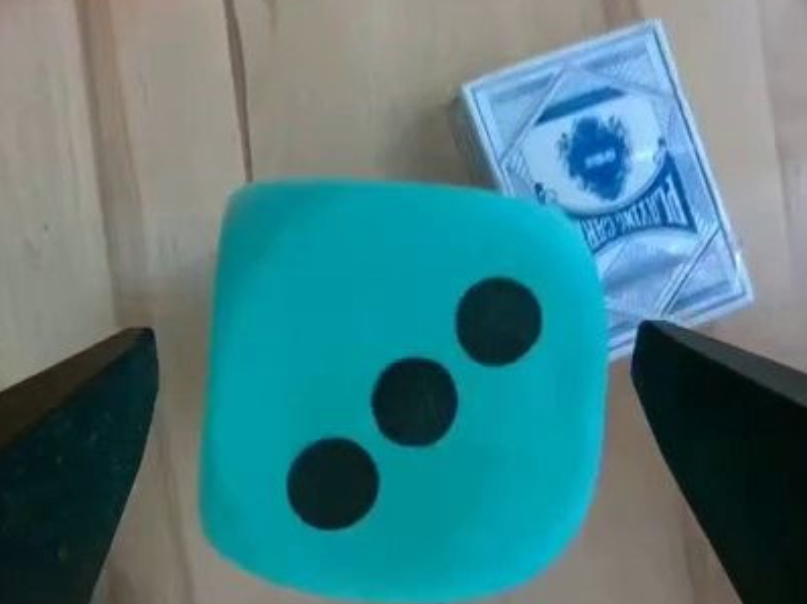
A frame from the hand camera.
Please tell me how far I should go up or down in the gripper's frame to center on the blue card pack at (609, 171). Nudge it 0.8 cm up.
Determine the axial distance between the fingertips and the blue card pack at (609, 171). 9.9 cm ahead.
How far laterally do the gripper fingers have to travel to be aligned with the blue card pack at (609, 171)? Should be 6.8 cm right.
